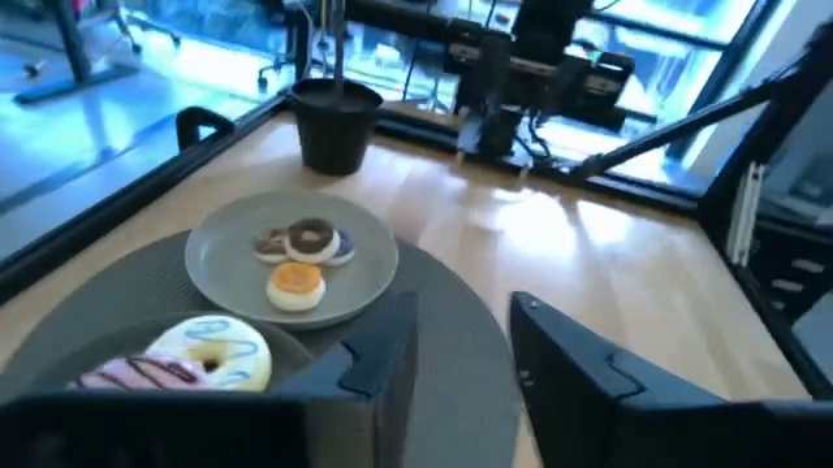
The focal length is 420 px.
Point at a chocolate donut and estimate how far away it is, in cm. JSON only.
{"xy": [314, 241], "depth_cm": 38.9}
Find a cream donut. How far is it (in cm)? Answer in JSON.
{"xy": [215, 339], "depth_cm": 29.4}
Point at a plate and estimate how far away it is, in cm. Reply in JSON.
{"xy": [229, 274], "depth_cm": 38.2}
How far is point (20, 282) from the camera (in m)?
0.33
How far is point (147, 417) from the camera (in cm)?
3.4
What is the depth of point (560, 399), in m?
0.08
